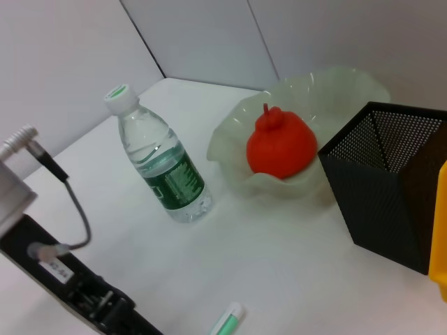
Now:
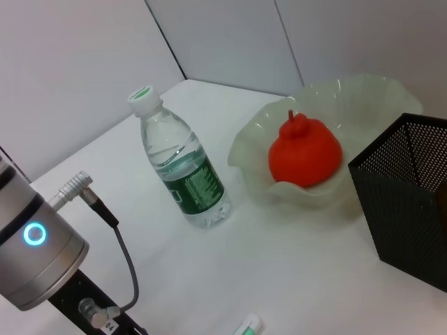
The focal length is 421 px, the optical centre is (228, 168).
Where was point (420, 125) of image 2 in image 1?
[385, 113]
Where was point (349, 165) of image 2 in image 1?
[319, 153]
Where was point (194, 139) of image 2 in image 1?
[172, 136]
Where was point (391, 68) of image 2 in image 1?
[360, 60]
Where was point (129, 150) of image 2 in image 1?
[110, 150]
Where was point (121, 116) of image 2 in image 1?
[100, 116]
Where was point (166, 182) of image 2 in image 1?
[147, 179]
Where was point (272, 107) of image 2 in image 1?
[248, 102]
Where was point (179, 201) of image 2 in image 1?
[160, 197]
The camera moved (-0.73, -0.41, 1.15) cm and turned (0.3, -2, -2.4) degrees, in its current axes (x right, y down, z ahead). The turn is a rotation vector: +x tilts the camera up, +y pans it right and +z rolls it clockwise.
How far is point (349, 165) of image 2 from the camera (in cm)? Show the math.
In image 1: (319, 153)
Lens distortion: small
Without the rotation = (319, 153) rotated by (-0.3, 2, 2.4) degrees = (335, 159)
Shift in x = 335 - 349 = -14 px
Pixels from centre = 335 - 228 = 107 px
Depth = (focal length * move right - pixels from centre * move ahead) / shift = (421 * (-0.73) - 107 * 1.15) / (-14) = (-307.33 - 123.05) / (-14) = -430.38 / (-14) = 30.7 cm
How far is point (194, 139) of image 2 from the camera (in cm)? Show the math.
In image 1: (172, 136)
Lens distortion: small
Without the rotation = (172, 136) rotated by (-0.3, 2, 2.4) degrees = (188, 136)
Shift in x = 188 - 194 = -6 px, too small to triangulate
Depth by eye ≈ 46.2 cm
